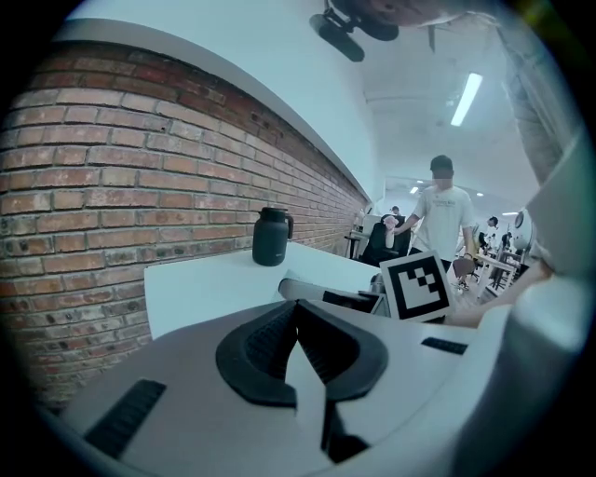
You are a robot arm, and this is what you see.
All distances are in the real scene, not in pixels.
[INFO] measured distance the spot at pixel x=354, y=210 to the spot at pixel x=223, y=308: 2.239 m
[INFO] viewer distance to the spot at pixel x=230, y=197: 0.533 m
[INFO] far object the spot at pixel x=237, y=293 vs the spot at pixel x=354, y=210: The spot at pixel x=354, y=210
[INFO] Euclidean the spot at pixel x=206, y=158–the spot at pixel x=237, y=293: 0.465 m
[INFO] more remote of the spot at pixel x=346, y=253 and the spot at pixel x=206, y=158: The spot at pixel x=346, y=253
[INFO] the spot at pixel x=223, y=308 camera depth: 0.271 m
